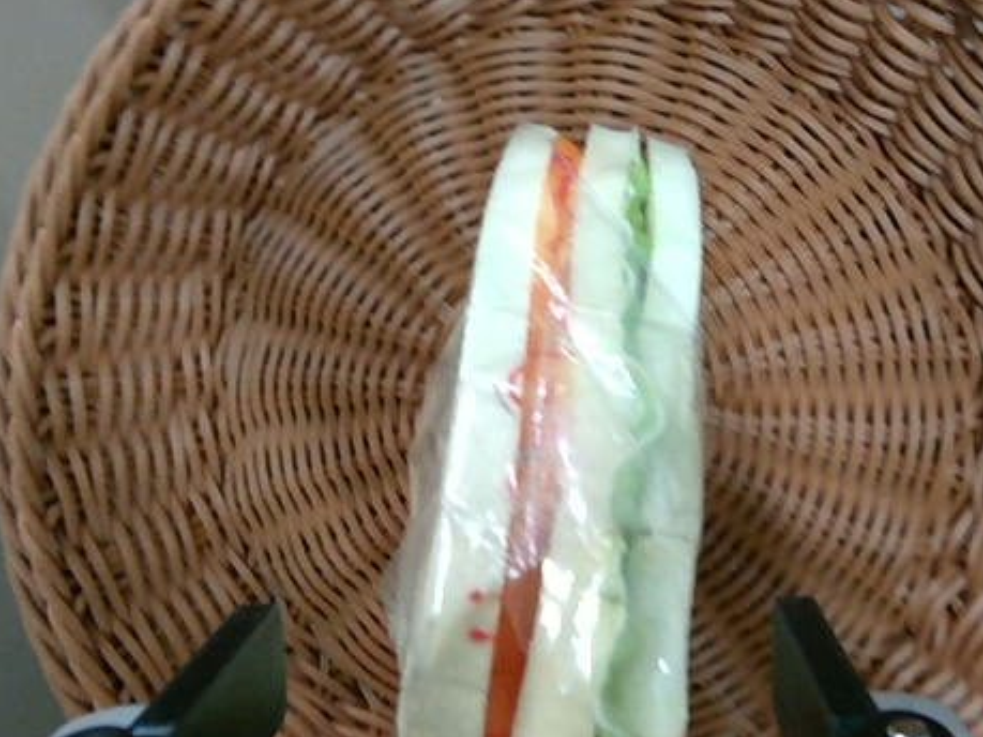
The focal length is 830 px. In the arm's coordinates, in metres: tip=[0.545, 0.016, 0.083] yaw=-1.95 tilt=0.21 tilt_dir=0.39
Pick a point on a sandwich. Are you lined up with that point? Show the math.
Sandwich: at (562, 468)
Spot straight below the gripper: (522, 573)
Gap right in the image ≈ 0.010 m
Gap up in the image ≈ 0.023 m
Image right, in the arm's axes = (cos(yaw), sin(yaw)) = (cos(-1.95), sin(-1.95)) = (-0.370, -0.929)
Image up, in the arm's axes = (-sin(yaw), cos(yaw)) = (0.929, -0.370)
Move = gap right × image right + gap up × image up = 0.010 × (-0.370, -0.929) + 0.023 × (0.929, -0.370) = (0.018, -0.018) m
Target = tip + move = (0.545, 0.016) + (0.018, -0.018) = (0.563, -0.002) m
Length of the move = √(0.018² + (-0.018)²) = 0.025 m
Lined up (within 0.02 m)? 0.025 ≥ 0.02, so no
